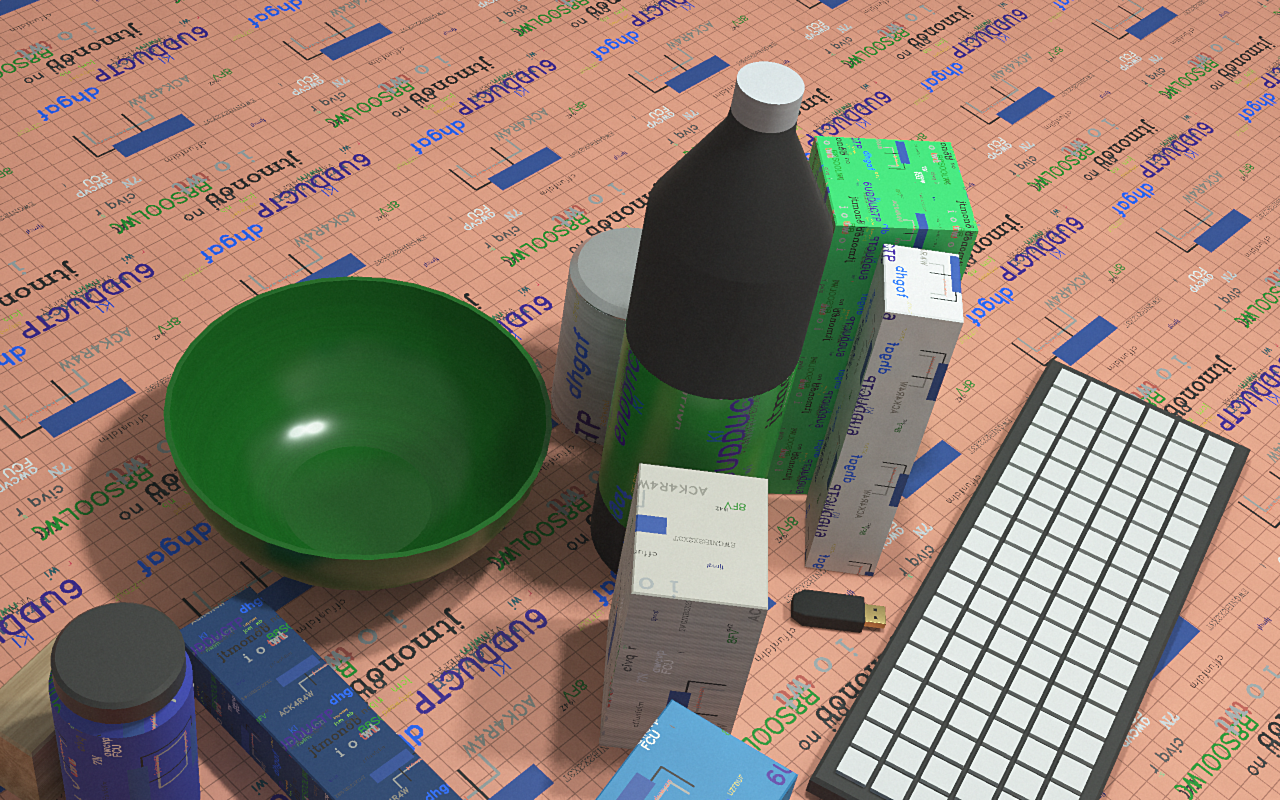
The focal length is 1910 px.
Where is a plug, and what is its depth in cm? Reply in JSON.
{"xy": [835, 611], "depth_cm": 102.0}
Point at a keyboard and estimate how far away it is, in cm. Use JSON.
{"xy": [1041, 607], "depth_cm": 103.3}
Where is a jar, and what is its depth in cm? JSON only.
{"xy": [124, 706], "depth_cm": 79.3}
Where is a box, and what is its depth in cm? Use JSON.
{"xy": [882, 407], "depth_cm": 95.6}
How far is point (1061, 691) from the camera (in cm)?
99.5
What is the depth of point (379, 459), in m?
1.059
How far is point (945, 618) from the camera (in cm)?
101.9
